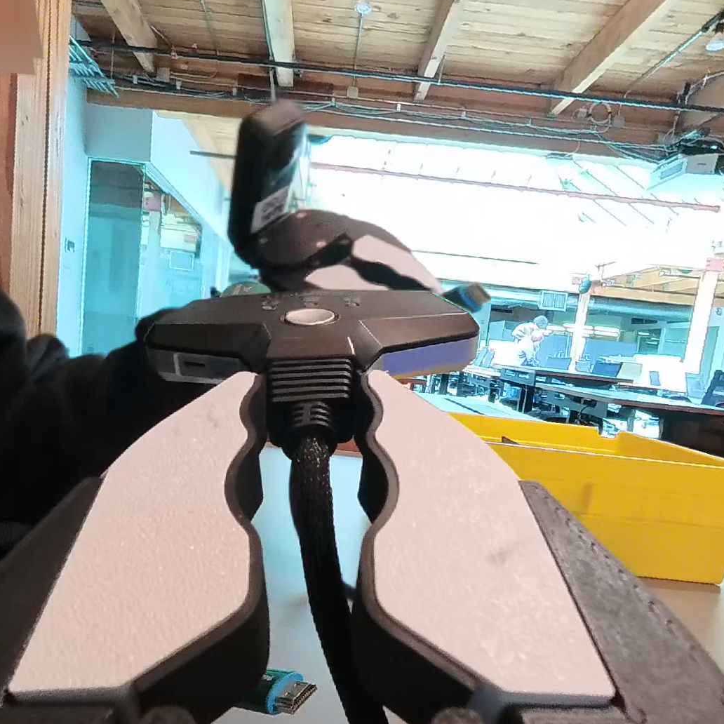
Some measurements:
camera to pixel (505, 28) distance pls
Report lengths in inches. Roughly is fine.
About 189 in.

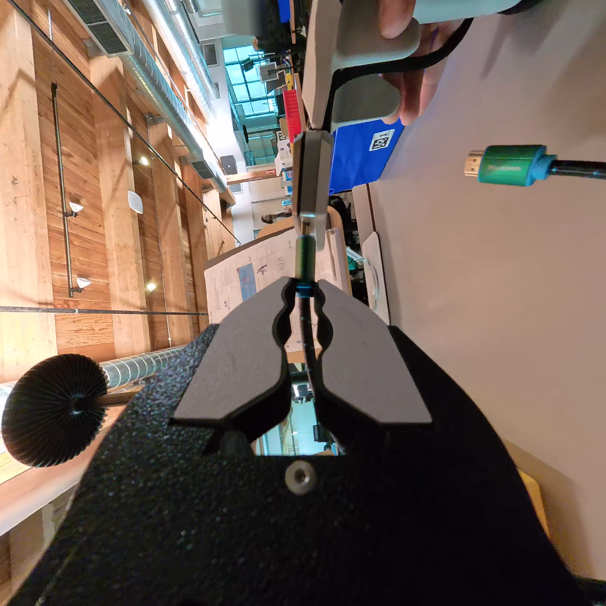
camera to pixel (366, 163) distance pls
Report lengths in inches. Roughly is fine.
About 17 in.

